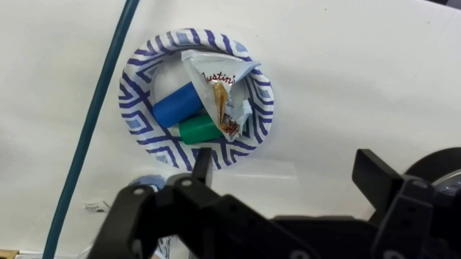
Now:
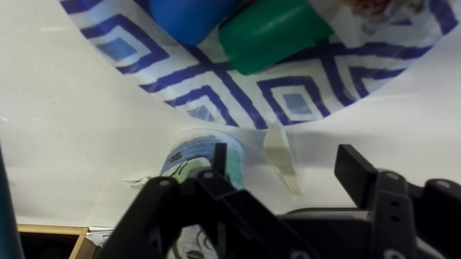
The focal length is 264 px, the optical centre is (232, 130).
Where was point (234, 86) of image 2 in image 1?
[180, 148]
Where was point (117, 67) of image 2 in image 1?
[130, 131]
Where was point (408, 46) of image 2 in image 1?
[248, 145]
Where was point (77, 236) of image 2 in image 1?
[5, 258]
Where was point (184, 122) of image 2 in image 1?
[145, 165]
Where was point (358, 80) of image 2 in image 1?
[232, 155]
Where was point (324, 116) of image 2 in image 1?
[218, 168]
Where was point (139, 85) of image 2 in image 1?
[136, 140]
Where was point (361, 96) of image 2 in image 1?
[233, 162]
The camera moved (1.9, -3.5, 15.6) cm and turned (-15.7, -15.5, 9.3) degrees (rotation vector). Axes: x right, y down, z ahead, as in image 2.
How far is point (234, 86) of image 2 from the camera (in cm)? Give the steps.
Same point in image 1: (180, 148)
Lens distortion: small
Without the rotation = (180, 148) rotated by (15.7, 15.5, -9.3) degrees = (250, 77)
Disparity in x = 250 − 234 = 16 px
Pixels from centre = 250 − 232 = 18 px
Depth = (focal length × move right − pixels from centre × move ahead) / disparity = (264 × 1.9 − 18 × 15.6) / 16 = (501.6 − 280.8) / 16 = 220.8 / 16 = 13.8 cm
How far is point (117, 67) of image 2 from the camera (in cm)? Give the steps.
Same point in image 1: (130, 131)
Lens distortion: small
Without the rotation = (130, 131) rotated by (15.7, 15.5, -9.3) degrees = (200, 70)
Disparity in x = 200 − 117 = 83 px
Pixels from centre = 200 − 232 = -32 px
Depth = (focal length × move right − pixels from centre × move ahead) / disparity = (264 × 1.9 − (-32) × 15.6) / 83 = (501.6 − (-499.2)) / 83 = 1000.8 / 83 = 12.1 cm
